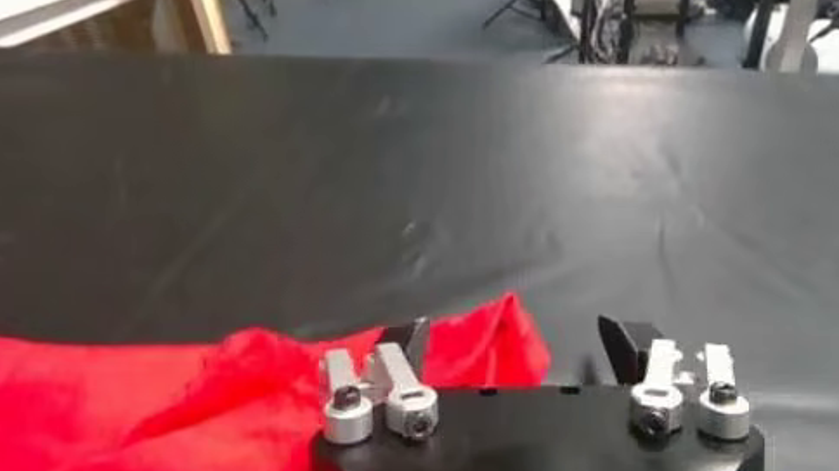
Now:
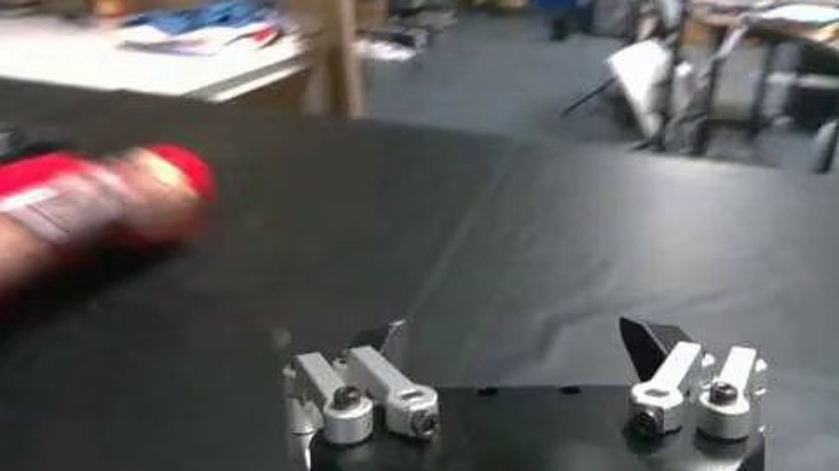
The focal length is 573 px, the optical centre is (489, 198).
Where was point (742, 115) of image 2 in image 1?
[671, 7]
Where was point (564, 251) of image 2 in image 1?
[368, 217]
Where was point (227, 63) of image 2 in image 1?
out of view
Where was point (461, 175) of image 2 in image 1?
[261, 118]
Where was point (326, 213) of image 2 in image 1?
[45, 197]
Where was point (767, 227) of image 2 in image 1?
[649, 148]
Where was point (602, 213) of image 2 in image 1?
[436, 153]
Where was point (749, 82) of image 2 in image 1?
out of view
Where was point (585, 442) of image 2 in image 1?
on the gripper
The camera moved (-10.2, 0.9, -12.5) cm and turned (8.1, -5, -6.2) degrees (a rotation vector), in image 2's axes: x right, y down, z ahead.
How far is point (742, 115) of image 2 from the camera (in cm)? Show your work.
Match in image 1: (671, 7)
Lens distortion: small
Corrected for the turn = (671, 7) rotated by (-8.1, 5, 6.2) degrees = (736, 112)
Parallax in x = 736 - 742 = -6 px, too small to triangulate
Estimated depth ≈ 341.4 cm
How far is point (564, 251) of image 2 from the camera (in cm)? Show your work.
Match in image 1: (368, 217)
Lens distortion: small
Corrected for the turn = (368, 217) rotated by (-8.1, 5, 6.2) degrees = (412, 287)
Parallax in x = 412 - 564 = -152 px
Pixels from centre = 412 - 489 = -77 px
Depth = (focal length × move right - pixels from centre × move ahead) / parallax = (573 × (-10.2) - (-77) × (-12.5)) / (-152) = (-5844.6 - 962.5) / (-152) = -6807.1 / (-152) = 44.8 cm
